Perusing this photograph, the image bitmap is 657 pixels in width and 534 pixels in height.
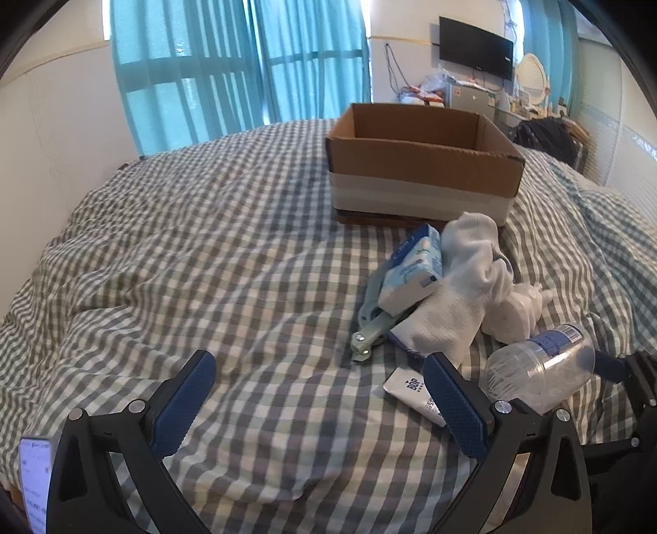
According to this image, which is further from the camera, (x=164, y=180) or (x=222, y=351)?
(x=164, y=180)

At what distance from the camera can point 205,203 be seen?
0.328 meters

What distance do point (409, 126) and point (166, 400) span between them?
0.430m

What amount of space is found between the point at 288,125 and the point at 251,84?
1.547 meters

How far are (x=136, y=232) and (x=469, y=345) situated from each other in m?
0.442

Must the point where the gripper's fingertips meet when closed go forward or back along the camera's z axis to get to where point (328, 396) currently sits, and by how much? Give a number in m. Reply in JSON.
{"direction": "forward", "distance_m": 0.025}

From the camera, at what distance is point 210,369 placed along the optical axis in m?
0.097

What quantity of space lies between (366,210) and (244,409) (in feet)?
0.763

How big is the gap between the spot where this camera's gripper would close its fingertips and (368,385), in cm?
5.6

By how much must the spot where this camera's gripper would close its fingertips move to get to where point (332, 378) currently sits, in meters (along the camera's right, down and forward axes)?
(0.010, 0.034, 0.039)

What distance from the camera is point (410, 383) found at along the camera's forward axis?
150 mm

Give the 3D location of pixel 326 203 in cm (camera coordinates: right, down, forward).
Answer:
(1.1, -10.5, 33.0)

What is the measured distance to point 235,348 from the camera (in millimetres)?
197

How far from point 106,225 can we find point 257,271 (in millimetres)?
351

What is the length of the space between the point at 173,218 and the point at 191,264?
0.131 meters

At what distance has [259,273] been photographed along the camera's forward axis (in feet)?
0.835

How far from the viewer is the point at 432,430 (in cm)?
13.2

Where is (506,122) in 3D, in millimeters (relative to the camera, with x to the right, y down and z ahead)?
(1529, -1288, 1305)

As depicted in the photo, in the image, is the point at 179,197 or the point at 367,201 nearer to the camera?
the point at 367,201

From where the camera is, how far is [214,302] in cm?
22.7

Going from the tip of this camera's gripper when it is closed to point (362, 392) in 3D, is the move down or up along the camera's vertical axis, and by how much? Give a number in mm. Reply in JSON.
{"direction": "down", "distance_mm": 39}

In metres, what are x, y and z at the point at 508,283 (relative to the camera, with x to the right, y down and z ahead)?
(0.139, 0.002, 0.147)

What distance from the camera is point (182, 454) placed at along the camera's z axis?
0.123 metres

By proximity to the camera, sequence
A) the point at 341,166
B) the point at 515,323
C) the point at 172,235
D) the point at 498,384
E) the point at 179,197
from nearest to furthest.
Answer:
the point at 498,384 < the point at 515,323 < the point at 341,166 < the point at 172,235 < the point at 179,197

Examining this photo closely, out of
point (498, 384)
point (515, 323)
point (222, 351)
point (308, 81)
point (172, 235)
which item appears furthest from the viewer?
point (308, 81)

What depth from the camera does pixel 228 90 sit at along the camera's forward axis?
3.745 feet

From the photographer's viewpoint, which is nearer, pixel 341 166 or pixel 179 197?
pixel 341 166
